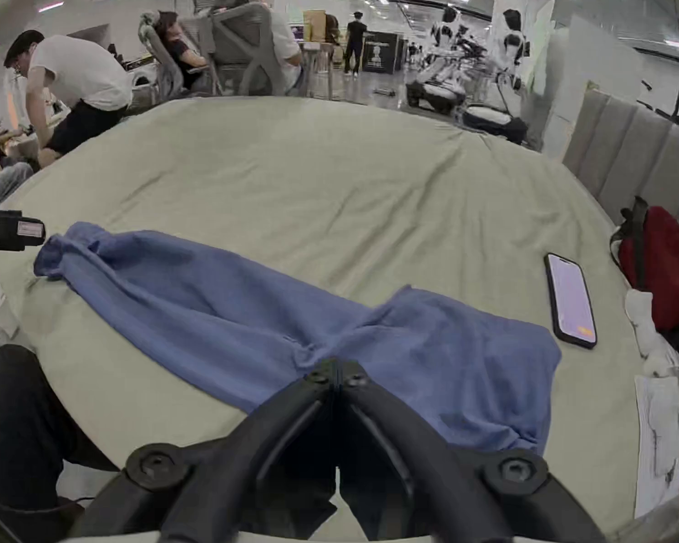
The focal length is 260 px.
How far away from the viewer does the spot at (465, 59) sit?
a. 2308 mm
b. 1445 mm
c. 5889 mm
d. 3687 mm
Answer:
a. 2308 mm
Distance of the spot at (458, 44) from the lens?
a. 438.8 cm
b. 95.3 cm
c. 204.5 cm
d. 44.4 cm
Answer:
c. 204.5 cm
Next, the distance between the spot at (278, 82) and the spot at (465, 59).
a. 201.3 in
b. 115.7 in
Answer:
b. 115.7 in
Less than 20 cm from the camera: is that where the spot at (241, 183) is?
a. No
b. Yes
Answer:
a. No
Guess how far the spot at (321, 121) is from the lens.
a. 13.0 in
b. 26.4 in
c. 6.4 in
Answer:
b. 26.4 in
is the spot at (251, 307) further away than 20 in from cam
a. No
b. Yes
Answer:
a. No
